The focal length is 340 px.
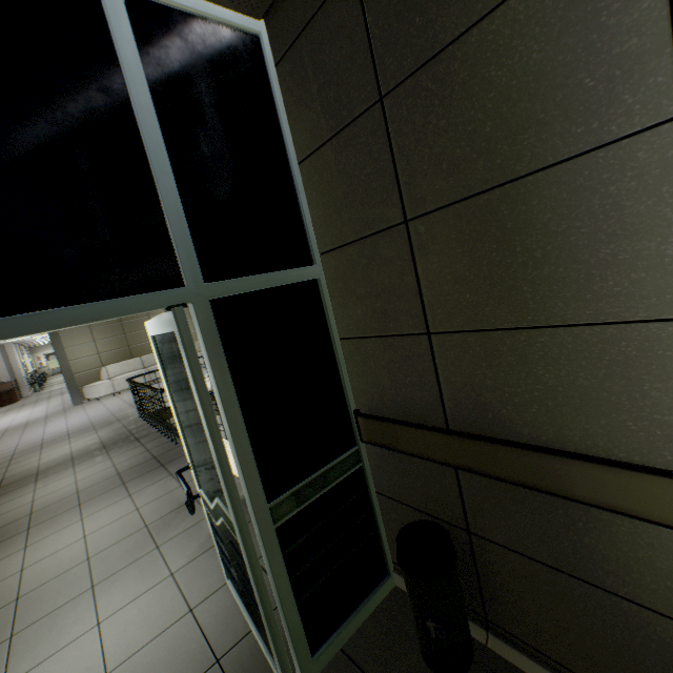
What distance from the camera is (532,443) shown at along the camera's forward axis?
1263 mm

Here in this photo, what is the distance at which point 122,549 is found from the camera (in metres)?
3.17

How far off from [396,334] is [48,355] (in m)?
44.7

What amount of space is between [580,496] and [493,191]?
3.51ft

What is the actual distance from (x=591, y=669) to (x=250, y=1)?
3216 mm

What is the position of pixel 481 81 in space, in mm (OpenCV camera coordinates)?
(462, -815, 1075)

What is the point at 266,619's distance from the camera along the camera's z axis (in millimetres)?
1565

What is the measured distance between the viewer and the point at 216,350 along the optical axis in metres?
1.48

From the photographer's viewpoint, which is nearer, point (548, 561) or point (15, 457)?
point (548, 561)

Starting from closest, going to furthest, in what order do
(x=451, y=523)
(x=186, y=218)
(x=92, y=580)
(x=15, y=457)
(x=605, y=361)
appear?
1. (x=605, y=361)
2. (x=186, y=218)
3. (x=451, y=523)
4. (x=92, y=580)
5. (x=15, y=457)

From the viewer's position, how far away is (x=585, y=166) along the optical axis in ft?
3.09

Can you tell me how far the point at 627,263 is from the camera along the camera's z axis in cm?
93

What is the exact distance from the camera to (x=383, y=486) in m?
2.01

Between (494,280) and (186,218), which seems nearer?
(494,280)

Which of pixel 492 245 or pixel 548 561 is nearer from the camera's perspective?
pixel 492 245

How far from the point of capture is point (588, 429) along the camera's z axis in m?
1.11

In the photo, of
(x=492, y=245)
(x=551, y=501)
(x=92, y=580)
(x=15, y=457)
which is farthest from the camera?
(x=15, y=457)

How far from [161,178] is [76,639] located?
3065mm

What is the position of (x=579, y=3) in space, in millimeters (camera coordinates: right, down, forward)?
(626, -856, 865)

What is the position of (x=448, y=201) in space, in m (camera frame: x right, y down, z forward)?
(0.42, -0.50, 1.26)

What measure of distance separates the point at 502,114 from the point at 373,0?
0.71 metres

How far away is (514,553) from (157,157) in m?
2.24

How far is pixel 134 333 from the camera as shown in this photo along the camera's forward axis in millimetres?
13461
